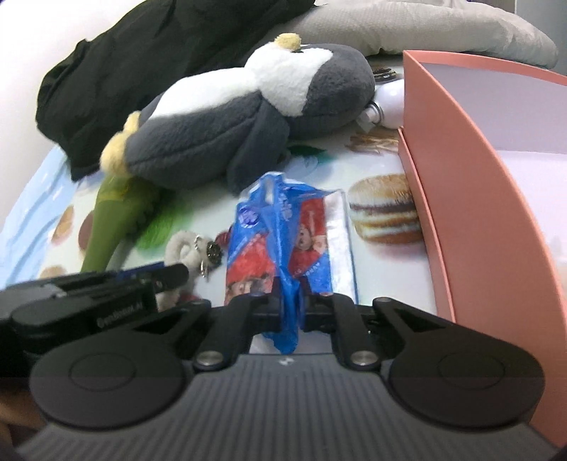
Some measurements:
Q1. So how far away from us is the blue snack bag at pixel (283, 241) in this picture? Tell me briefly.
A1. That's 143mm.

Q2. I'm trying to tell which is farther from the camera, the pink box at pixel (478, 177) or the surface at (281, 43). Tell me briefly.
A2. The surface at (281, 43) is more distant.

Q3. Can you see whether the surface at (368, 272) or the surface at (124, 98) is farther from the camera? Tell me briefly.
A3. It's the surface at (124, 98).

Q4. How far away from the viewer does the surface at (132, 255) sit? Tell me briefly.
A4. The surface at (132, 255) sits about 255mm away.

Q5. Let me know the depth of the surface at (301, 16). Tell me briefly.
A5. Maybe 349mm.

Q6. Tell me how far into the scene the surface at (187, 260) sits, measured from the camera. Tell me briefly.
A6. 216mm.

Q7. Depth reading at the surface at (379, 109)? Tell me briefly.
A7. The camera is 271mm from the surface at (379, 109).

